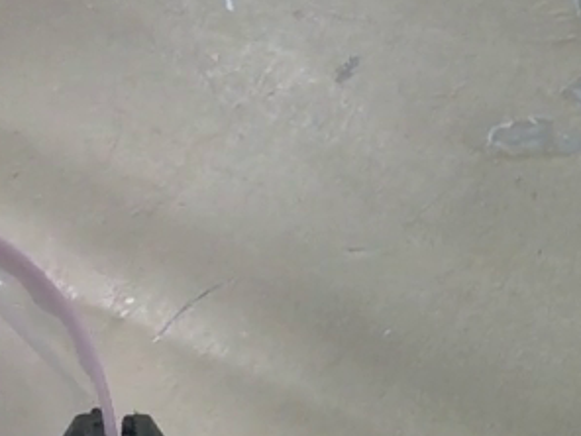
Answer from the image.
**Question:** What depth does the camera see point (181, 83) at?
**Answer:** It's roughly 316 mm from the lens.

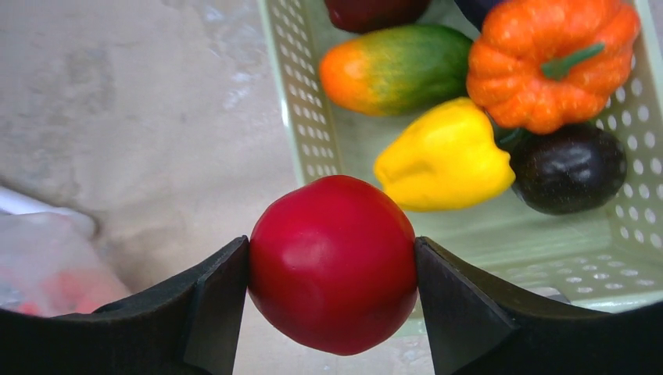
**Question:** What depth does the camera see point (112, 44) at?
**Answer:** It's roughly 379 mm from the lens.

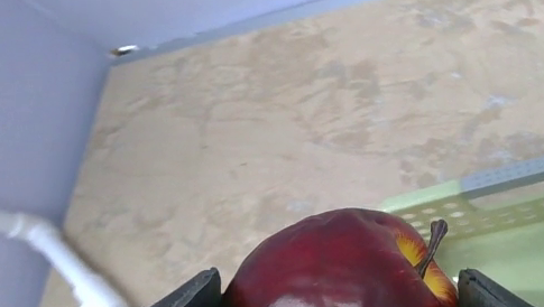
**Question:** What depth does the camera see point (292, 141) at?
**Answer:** It's roughly 507 mm from the lens.

